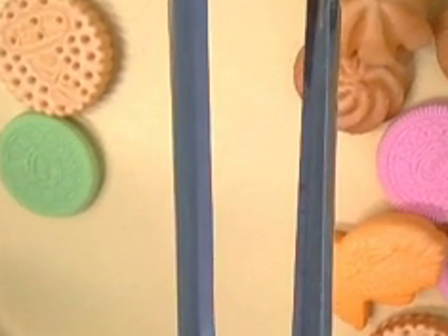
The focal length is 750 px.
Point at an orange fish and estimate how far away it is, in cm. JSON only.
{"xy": [393, 254], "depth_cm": 27.2}
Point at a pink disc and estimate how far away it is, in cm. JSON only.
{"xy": [441, 155], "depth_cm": 26.8}
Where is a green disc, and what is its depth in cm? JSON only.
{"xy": [46, 155], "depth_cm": 30.2}
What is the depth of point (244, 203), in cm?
29.9
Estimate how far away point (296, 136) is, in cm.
29.0
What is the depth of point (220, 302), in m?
0.320
